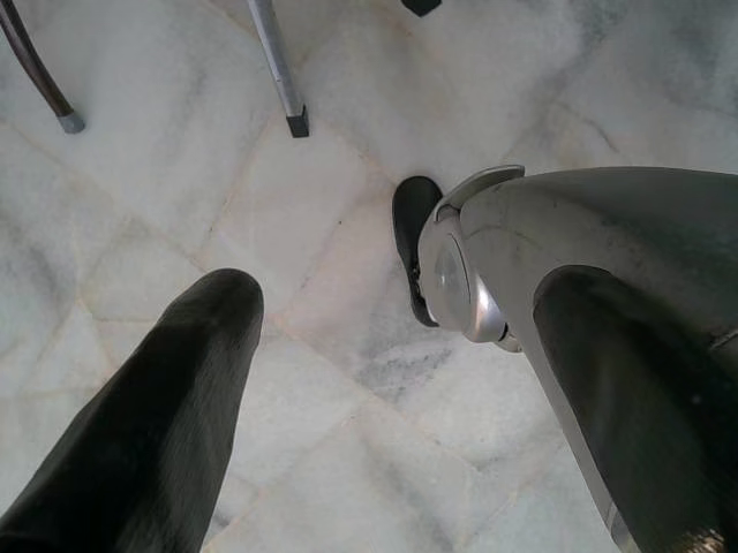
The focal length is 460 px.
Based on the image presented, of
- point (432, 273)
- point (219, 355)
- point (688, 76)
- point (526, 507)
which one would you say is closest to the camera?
point (219, 355)

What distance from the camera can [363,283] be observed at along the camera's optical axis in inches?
24.10

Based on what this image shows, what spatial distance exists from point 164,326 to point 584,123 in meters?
0.613

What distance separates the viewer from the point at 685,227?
0.113 m

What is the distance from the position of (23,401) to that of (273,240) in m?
0.451

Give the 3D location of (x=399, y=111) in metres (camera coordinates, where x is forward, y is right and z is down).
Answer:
(0.578, 0.037, -0.210)

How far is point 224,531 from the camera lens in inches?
26.60

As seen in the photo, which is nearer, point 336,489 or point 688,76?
point 688,76

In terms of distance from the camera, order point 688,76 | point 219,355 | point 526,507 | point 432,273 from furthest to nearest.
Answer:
point 526,507
point 688,76
point 432,273
point 219,355

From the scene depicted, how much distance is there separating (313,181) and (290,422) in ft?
1.093

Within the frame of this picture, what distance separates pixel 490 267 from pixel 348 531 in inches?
23.14

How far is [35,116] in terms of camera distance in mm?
605

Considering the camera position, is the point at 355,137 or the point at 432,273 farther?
the point at 355,137

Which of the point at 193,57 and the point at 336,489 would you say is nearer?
the point at 193,57

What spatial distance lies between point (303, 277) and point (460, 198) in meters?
0.337

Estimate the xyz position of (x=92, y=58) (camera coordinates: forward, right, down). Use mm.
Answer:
(589, -359, -285)

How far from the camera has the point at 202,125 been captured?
593 mm

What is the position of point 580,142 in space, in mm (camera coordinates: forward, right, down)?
(575, 264, -170)

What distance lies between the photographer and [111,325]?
2.110 ft

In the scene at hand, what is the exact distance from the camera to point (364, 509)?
0.660 m

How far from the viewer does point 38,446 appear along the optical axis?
67.8 cm

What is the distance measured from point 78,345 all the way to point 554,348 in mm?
722

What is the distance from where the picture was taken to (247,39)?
57.4 cm
